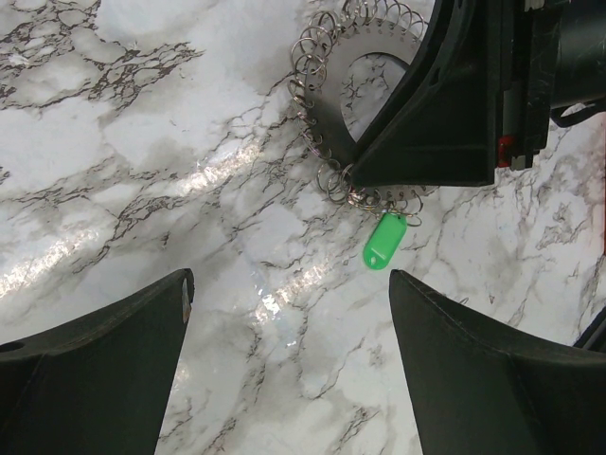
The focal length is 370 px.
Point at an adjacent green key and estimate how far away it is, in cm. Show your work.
Position in the image: (383, 242)
Edges: (369, 267), (399, 216)
Size in pixels = √((399 − 369)² + (267 − 216)²) = 59 px
Actual size ≈ 4.4 cm
Depth = focal length × actual size / size in pixels = 370 × 4.4 / 59 = 27.6 cm
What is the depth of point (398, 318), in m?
0.14
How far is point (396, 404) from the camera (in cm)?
27.6
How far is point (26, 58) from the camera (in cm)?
18.5
